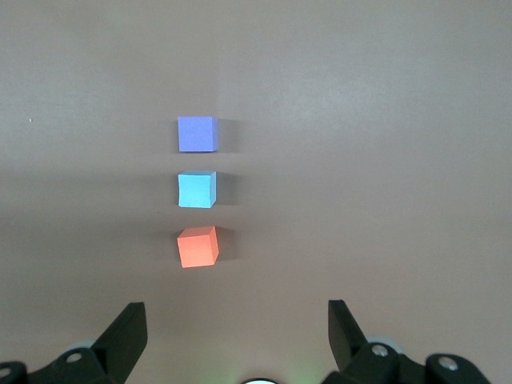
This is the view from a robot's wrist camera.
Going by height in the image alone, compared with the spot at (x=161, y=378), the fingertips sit higher.
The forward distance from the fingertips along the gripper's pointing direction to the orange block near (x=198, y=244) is 41.2 centimeters.
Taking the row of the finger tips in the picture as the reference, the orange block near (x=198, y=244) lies above it.
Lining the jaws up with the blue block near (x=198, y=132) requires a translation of 8.9 centimeters to the left and 12.1 centimeters up.
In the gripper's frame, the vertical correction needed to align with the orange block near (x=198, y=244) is 8.4 centimeters down.
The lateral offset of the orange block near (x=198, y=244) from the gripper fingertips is 9.8 centimeters to the left.
